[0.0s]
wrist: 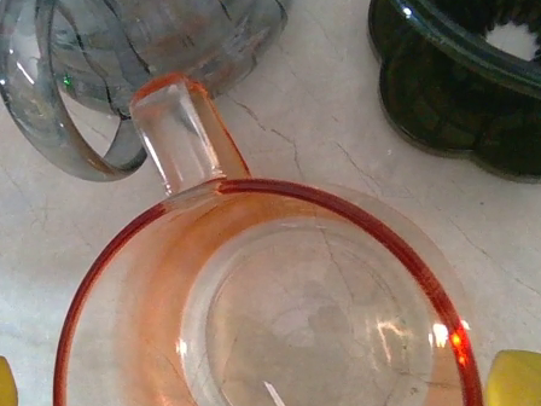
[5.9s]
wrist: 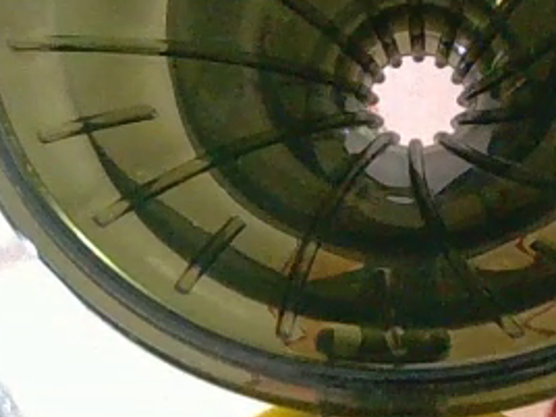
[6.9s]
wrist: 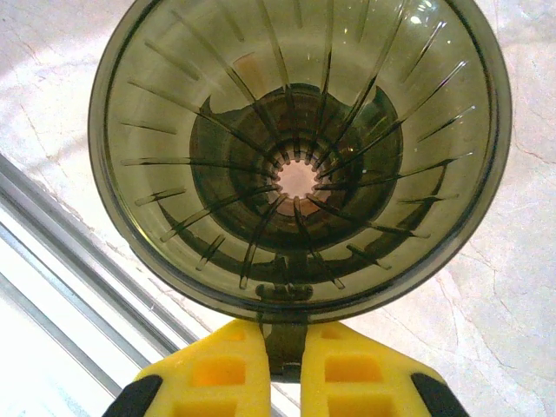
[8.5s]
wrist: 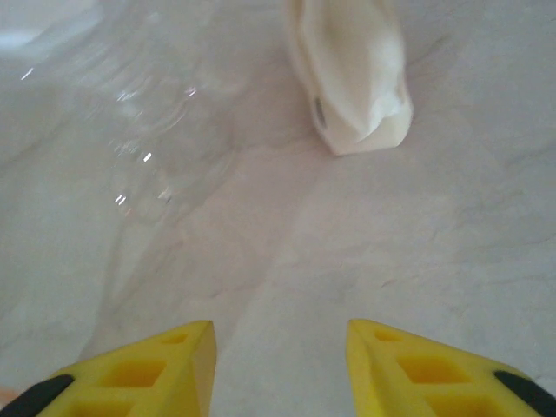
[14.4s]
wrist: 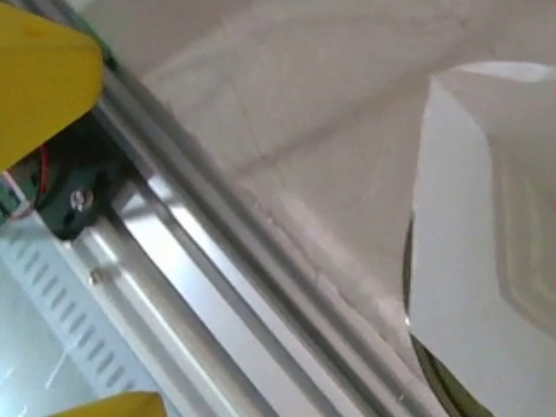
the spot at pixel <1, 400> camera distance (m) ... 0.49
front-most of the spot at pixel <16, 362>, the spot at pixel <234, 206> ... spot at pixel <234, 206>
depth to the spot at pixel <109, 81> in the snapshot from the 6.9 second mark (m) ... 0.09
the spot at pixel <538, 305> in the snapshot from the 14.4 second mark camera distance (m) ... 0.18
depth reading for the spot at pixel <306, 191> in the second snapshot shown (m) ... 0.14
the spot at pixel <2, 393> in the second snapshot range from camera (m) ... 0.33
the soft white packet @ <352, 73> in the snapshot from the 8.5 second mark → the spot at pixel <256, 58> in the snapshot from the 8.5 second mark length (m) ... 0.14
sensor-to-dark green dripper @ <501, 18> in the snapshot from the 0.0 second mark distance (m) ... 0.17
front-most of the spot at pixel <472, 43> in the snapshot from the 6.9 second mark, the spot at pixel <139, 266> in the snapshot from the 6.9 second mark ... spot at pixel <472, 43> in the snapshot from the 6.9 second mark
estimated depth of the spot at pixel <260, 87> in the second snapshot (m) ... 0.14
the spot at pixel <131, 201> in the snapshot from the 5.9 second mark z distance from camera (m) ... 0.11
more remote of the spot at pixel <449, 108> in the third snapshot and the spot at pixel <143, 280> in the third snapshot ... spot at pixel <143, 280> in the third snapshot
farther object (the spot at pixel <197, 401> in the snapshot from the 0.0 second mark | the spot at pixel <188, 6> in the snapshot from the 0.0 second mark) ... spot at pixel <197, 401> in the snapshot from the 0.0 second mark
